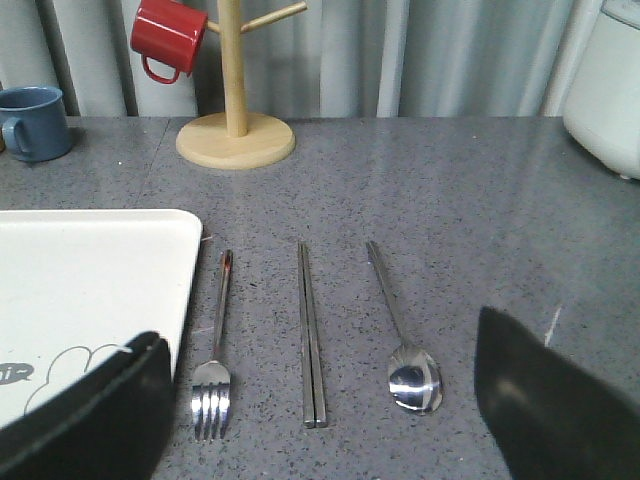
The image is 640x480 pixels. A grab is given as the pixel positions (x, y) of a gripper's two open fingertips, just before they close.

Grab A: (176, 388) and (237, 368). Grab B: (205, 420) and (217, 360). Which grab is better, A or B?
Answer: A

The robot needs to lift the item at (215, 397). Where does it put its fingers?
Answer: [[175, 390], [246, 387]]

